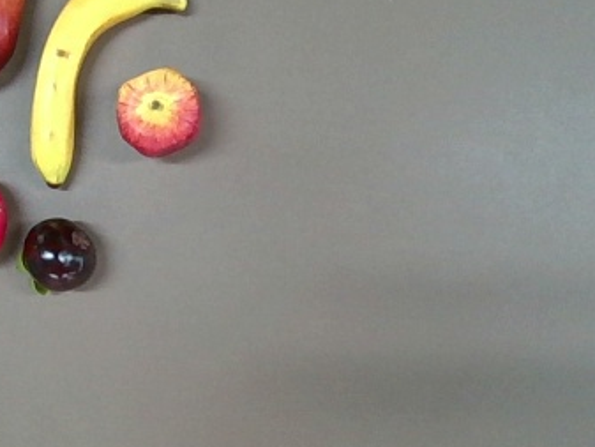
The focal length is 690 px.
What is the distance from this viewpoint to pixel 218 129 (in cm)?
58.7

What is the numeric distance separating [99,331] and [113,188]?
0.125 meters

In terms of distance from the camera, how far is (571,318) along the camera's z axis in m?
0.630

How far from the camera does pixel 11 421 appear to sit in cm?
57.0

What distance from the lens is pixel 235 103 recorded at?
1.930ft

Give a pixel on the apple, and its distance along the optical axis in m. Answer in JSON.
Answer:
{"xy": [161, 113], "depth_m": 0.519}

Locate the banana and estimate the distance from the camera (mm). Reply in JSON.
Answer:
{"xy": [73, 64], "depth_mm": 537}

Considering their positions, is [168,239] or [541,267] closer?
[168,239]

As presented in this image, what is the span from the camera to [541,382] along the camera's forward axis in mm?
628

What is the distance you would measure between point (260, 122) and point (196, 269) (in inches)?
5.38

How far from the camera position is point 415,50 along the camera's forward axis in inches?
23.86

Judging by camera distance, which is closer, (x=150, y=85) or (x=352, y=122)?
(x=150, y=85)

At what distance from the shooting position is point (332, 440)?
23.87 inches

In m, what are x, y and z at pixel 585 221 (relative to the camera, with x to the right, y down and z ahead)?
(0.246, 0.000, 0.629)

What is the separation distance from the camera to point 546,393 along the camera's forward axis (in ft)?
2.063

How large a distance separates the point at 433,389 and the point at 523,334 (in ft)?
0.302

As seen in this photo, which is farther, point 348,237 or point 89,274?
point 348,237

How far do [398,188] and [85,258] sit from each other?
27.1 cm

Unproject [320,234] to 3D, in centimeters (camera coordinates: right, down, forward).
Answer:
(1.8, 1.0, 60.0)
